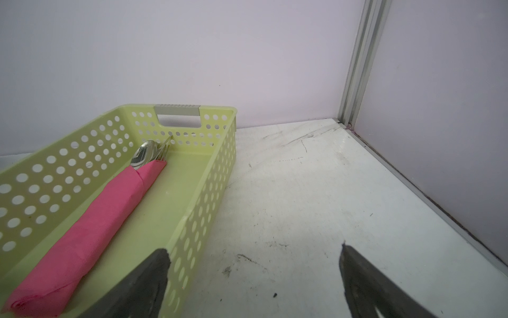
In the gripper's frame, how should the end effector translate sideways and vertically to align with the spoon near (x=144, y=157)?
16.6 cm to the left and 4.5 cm down
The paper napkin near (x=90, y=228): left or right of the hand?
Left
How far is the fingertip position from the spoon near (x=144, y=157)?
Roughly 25.8 cm
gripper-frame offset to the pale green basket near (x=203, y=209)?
4.3 cm to the left, 3.2 cm down and 6.7 cm forward
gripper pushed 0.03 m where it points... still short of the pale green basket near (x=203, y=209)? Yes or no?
Yes
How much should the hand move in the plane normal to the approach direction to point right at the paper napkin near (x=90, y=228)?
17.1 cm to the left and 6.6 cm down
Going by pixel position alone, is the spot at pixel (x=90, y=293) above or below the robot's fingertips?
Below
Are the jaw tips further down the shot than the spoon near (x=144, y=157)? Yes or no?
Yes
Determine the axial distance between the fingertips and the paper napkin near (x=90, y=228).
Roughly 7.8 cm
